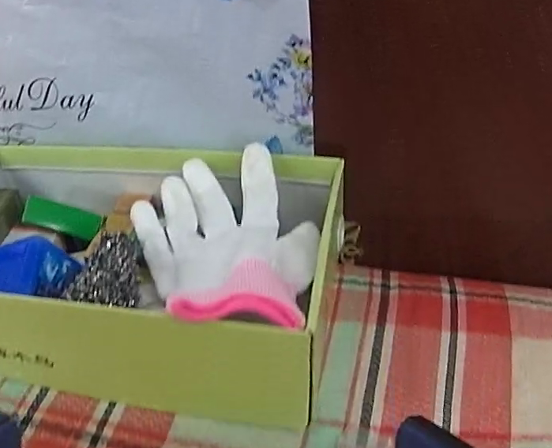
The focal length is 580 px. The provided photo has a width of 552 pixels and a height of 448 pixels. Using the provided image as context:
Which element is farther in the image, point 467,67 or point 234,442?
point 467,67

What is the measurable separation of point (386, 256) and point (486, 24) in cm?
18.8

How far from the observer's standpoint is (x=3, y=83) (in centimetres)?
39.9

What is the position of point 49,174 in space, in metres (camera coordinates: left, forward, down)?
(0.176, 0.435, -0.041)

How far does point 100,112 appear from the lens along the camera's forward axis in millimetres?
403

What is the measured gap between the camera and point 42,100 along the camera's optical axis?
1.326 feet

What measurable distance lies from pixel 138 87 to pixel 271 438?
0.803ft

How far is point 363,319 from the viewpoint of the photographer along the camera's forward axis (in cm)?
39.0

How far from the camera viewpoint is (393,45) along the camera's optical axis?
34.8 centimetres

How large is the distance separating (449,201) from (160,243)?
0.656ft

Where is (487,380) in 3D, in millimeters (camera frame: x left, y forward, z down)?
(-136, 345, 95)

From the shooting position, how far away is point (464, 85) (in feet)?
1.16

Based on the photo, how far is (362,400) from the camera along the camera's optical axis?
1.117 ft

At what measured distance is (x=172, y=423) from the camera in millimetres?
329

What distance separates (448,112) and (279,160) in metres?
0.12

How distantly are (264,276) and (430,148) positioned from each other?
5.93 inches

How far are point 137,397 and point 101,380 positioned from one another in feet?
0.08

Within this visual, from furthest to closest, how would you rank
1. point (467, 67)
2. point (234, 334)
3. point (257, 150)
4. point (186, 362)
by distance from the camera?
point (257, 150) → point (467, 67) → point (186, 362) → point (234, 334)

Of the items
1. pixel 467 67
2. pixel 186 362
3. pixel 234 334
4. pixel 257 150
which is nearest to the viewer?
pixel 234 334

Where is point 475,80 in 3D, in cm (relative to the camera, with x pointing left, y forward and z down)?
(-12.7, 35.0, -9.2)

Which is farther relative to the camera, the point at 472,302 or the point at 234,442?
the point at 472,302

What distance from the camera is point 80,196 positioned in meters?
0.44
